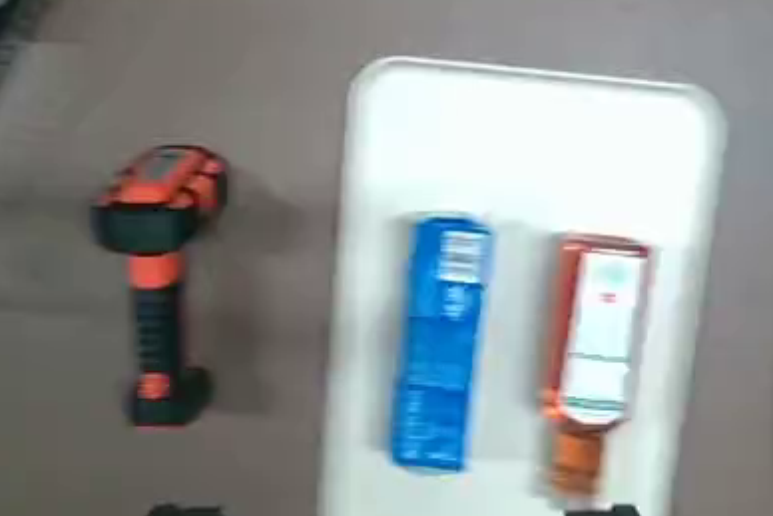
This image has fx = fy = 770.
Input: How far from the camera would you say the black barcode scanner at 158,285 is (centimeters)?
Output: The black barcode scanner at 158,285 is at a depth of 50.0 cm.
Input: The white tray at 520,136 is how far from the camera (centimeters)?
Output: In this image, the depth of the white tray at 520,136 is roughly 55.9 cm.
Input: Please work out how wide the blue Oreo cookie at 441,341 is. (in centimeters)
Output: Width-wise, the blue Oreo cookie at 441,341 comes in at 5.3 cm.
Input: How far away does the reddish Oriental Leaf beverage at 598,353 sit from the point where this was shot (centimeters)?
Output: The camera sees the reddish Oriental Leaf beverage at 598,353 at a depth of 52.4 cm.
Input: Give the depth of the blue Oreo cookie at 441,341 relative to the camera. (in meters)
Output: The camera sees the blue Oreo cookie at 441,341 at a depth of 0.528 m.
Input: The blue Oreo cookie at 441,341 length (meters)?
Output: The object referred to as the blue Oreo cookie at 441,341 is roughly 0.179 m long.
